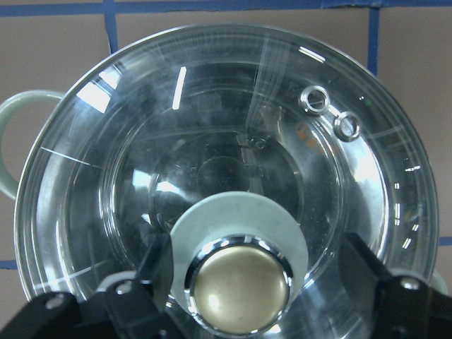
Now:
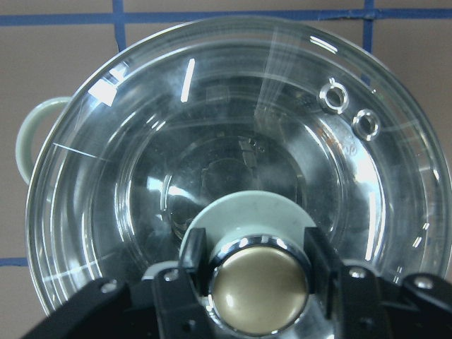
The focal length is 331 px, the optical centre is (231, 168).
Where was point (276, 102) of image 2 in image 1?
[275, 97]
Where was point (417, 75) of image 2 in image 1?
[426, 68]
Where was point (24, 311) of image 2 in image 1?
hidden
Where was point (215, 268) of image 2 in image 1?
moved
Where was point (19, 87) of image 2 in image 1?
[5, 81]
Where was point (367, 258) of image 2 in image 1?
hidden
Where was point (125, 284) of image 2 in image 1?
on the gripper
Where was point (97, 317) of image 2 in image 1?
on the gripper
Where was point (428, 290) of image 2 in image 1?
on the gripper
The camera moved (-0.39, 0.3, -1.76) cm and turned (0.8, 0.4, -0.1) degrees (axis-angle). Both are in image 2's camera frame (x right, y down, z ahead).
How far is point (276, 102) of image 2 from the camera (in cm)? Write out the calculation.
In image 1: (275, 97)
Lens distortion: small
Corrected for the turn = (275, 97) rotated by (-0.8, -0.4, 0.1) degrees = (273, 102)
Parallax in x = 273 − 276 = -3 px, too small to triangulate
Estimated depth ≈ 19.8 cm
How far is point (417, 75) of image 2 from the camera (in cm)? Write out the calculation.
In image 1: (426, 68)
Lens distortion: small
Corrected for the turn = (426, 68) rotated by (-0.8, -0.4, 0.1) degrees = (422, 74)
Parallax in x = 422 − 417 = 5 px, too small to triangulate
Estimated depth ≈ 33.2 cm
